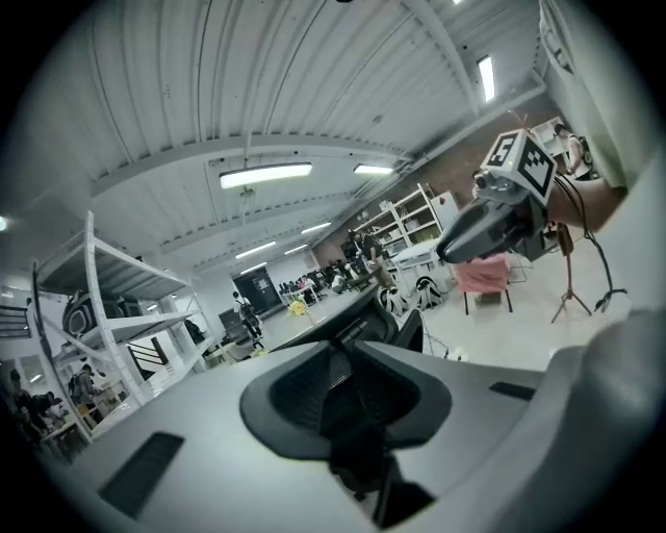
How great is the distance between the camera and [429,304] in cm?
206.3

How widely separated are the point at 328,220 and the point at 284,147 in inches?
148.37

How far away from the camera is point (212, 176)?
158.6 cm

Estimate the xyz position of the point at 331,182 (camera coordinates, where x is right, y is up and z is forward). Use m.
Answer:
(-0.131, 2.001, 3.539)

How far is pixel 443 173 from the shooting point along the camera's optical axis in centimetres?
323.6

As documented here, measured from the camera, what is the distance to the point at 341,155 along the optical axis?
2.549 meters

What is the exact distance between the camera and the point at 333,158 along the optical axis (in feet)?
8.541

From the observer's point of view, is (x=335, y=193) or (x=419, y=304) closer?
(x=419, y=304)

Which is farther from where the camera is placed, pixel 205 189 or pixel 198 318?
pixel 198 318

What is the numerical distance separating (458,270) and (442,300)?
79.2 centimetres

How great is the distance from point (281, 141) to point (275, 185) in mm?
1182

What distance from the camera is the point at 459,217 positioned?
7.86 inches

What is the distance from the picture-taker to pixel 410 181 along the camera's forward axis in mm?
4025

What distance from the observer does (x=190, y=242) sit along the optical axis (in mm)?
2336

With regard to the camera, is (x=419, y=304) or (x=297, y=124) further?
(x=419, y=304)

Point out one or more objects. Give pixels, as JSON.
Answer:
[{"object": "chair", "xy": [358, 331]}]

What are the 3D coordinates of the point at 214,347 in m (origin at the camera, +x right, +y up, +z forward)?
(-4.245, -2.862, 4.284)

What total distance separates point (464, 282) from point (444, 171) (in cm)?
342.1
